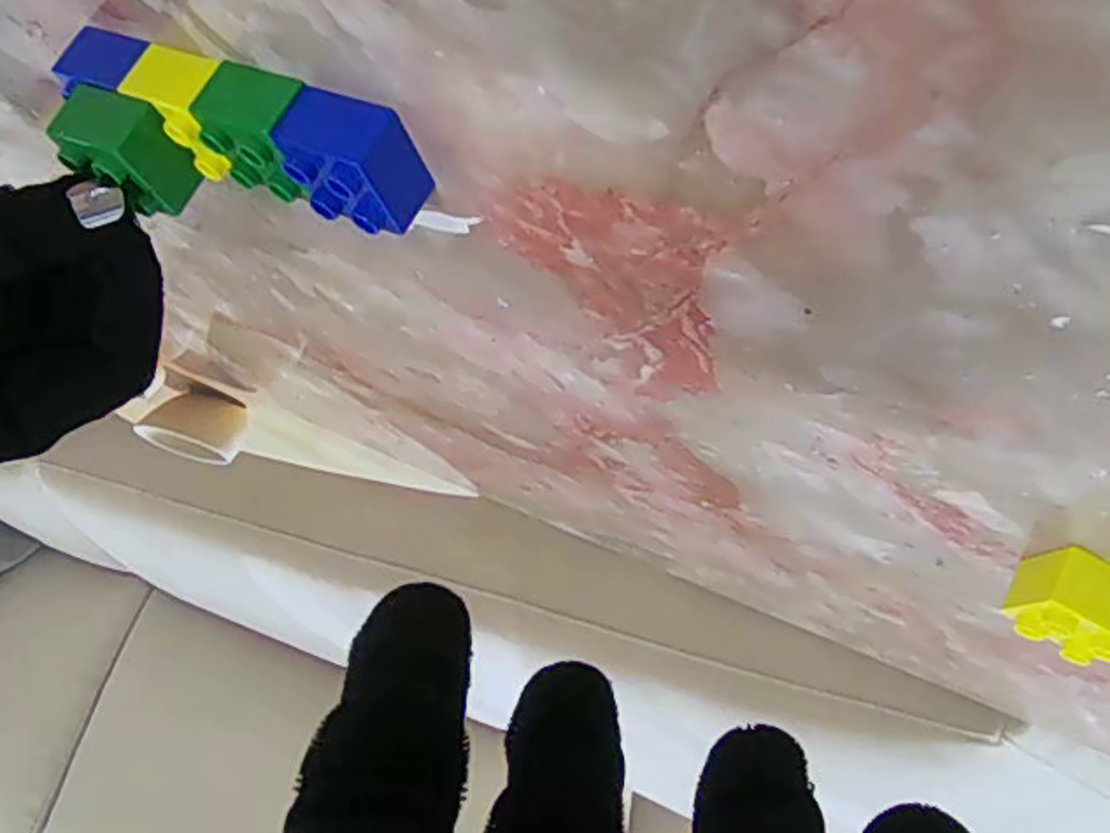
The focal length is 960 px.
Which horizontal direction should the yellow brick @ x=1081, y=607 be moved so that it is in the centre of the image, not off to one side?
Left

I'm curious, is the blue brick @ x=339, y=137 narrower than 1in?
Nope

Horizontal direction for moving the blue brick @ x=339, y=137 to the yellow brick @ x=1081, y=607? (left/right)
Right

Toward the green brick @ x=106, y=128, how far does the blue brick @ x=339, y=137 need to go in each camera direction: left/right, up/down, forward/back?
Left: 3.0in, then up: 0.6in, then forward: 1.3in

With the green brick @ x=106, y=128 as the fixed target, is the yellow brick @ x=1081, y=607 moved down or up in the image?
Up

